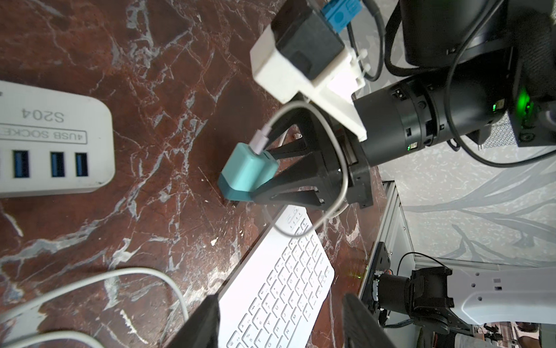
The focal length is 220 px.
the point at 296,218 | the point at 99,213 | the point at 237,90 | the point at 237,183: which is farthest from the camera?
the point at 296,218

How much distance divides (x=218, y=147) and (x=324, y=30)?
0.146 m

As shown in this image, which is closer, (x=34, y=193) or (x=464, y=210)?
(x=34, y=193)

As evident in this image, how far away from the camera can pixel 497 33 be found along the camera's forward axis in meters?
0.136

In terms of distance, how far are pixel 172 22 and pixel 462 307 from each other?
19.82 inches

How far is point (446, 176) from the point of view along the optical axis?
58.2 cm

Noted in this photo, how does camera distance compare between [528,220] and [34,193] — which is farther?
[528,220]

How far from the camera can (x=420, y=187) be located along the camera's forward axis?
63.3 centimetres

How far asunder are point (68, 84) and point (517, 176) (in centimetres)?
77.4

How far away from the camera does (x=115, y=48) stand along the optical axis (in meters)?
0.169

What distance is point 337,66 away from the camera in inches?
4.93

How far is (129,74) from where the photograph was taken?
6.85 inches

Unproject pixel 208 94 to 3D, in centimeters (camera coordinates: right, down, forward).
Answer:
(-6.8, -7.3, 22.4)

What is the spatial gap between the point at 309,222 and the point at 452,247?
622 millimetres

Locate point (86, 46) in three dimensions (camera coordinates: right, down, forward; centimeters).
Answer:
(-13.1, -8.2, 15.6)

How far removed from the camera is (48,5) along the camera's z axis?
0.144 metres

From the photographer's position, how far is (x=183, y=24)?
213mm

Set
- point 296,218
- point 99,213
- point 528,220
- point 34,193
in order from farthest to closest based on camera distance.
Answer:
point 528,220, point 296,218, point 99,213, point 34,193

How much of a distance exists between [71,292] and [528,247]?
0.894m

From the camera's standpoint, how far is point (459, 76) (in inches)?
6.31

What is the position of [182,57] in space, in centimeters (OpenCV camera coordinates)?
(-8.7, -9.9, 20.8)

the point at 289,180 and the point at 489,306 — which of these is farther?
the point at 489,306

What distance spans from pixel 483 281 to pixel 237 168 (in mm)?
393
